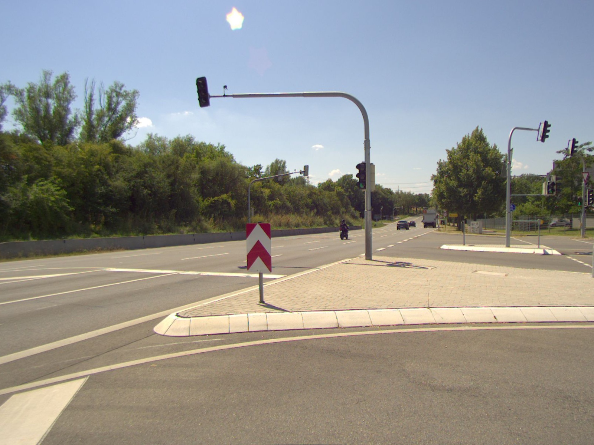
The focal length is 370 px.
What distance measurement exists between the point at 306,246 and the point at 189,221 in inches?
612

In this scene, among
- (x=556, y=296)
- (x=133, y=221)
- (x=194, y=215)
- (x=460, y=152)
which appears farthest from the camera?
(x=460, y=152)

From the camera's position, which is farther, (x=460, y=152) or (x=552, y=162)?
(x=552, y=162)

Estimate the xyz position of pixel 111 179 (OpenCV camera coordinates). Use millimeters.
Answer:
(-12929, -2882, 26077)

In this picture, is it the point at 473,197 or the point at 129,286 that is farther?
the point at 473,197

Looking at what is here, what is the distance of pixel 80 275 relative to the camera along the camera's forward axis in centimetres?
1041

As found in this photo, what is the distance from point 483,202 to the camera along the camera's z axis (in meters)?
38.1

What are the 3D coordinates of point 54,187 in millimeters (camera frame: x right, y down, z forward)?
(-15252, -2108, 23648)

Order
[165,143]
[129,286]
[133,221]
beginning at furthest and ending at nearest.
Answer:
[165,143], [133,221], [129,286]

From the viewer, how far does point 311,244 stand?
21.6 m

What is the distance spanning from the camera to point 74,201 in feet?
82.3

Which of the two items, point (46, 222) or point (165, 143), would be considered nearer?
point (46, 222)

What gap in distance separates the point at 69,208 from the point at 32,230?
3784 mm

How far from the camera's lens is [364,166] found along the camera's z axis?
11.7 meters

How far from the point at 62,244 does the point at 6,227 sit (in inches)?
109

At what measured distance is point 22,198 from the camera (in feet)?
67.4

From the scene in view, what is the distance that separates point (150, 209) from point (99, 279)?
2128cm

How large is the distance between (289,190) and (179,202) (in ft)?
82.7

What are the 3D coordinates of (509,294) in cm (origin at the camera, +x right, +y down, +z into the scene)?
(388, 126, 651)

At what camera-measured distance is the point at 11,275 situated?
1098 centimetres

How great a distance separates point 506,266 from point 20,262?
1830 cm

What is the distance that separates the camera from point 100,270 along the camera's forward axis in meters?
11.5

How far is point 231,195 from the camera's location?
135ft
